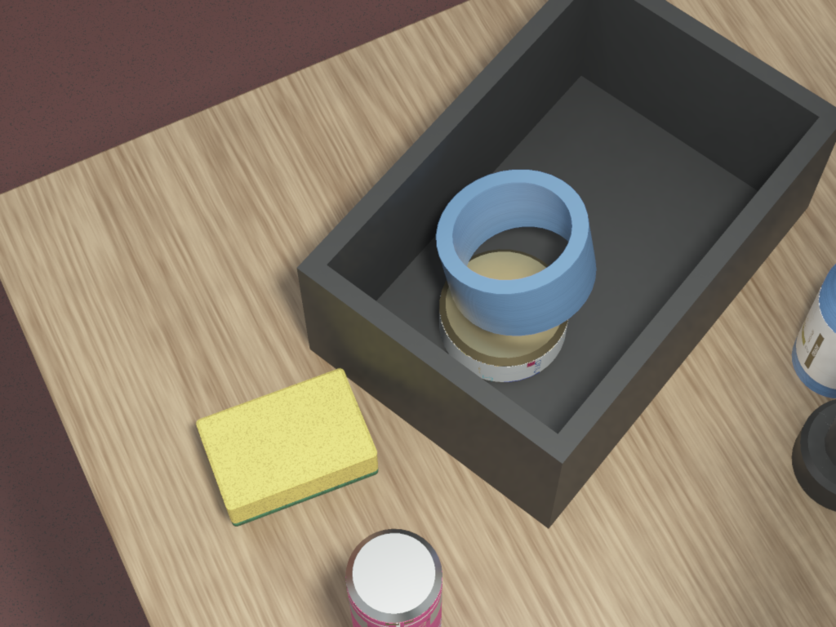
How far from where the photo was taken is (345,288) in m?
0.98

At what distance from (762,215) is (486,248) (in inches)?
8.09

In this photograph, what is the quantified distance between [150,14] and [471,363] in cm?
112.5

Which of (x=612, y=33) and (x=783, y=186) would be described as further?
(x=612, y=33)

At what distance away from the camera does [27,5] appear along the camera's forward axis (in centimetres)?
205.4

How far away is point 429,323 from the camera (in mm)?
1101

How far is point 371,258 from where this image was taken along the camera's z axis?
3.443 feet

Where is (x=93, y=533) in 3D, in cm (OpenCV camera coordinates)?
(-34.8, 23.6, 175.6)

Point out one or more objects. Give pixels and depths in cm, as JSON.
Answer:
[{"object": "sponge", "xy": [288, 446], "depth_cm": 102.8}]

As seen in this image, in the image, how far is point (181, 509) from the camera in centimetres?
104.9

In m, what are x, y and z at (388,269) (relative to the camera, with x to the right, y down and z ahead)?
(-0.020, -0.030, 1.089)

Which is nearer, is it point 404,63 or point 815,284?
point 815,284

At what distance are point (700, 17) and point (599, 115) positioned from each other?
4.62 inches

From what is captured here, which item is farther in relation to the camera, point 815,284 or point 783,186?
point 815,284

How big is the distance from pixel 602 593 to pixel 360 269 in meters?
0.25

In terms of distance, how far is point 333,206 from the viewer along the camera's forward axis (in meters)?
1.14

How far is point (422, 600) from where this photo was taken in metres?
0.89

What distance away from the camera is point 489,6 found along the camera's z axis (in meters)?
1.22
